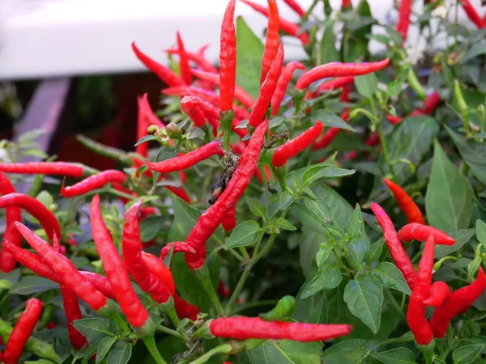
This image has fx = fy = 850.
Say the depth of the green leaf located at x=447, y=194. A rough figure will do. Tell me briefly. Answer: Approximately 417 millimetres.
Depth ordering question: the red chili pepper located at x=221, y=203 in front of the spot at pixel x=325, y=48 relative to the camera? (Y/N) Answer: Y.
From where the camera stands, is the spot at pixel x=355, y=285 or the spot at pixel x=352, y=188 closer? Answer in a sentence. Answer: The spot at pixel x=355, y=285 is nearer the lens.
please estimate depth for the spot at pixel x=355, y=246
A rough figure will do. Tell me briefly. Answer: Approximately 359 millimetres.
